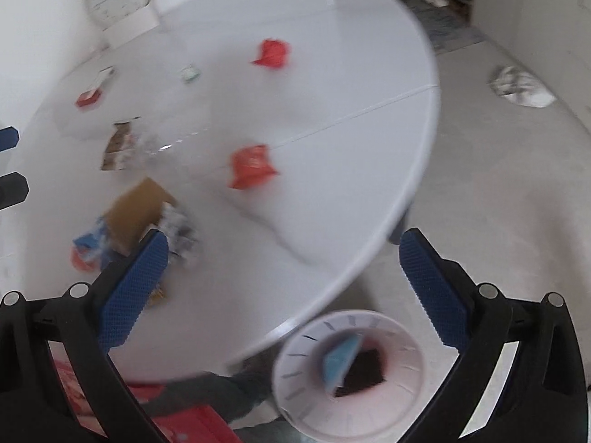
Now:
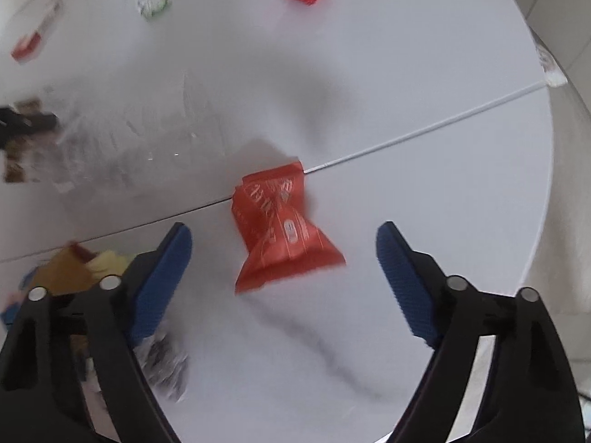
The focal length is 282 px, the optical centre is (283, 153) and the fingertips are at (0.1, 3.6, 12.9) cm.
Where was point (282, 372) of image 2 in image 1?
[251, 243]
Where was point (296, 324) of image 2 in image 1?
[260, 216]
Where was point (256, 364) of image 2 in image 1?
[238, 239]
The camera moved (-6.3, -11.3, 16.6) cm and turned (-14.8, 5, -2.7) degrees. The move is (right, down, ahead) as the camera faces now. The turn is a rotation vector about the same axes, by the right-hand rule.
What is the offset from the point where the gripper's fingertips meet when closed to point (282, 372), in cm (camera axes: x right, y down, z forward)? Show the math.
Same point in image 1: (251, 243)
Lens distortion: too large to triangulate
Depth by eye: about 13.4 cm
Right of the camera: about 0.0 cm
Down from the camera: about 13.5 cm
Offset = (right, down, depth) - fingertips = (0.0, 13.5, 13.4) - (0.1, 3.6, 12.9) = (-0.1, 9.9, 0.5) cm
If I closed now, would that point be between the fingertips? no
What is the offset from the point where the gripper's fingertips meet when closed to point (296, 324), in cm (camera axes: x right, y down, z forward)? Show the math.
Same point in image 1: (260, 216)
Lens distortion: too large to triangulate
Depth by eye: about 14.5 cm
Right of the camera: about 0.8 cm
Down from the camera: about 10.2 cm
Offset = (right, down, depth) - fingertips = (0.8, 10.2, 14.5) - (0.1, 3.6, 12.9) = (0.7, 6.6, 1.6) cm
If I closed now, would that point be between the fingertips? no
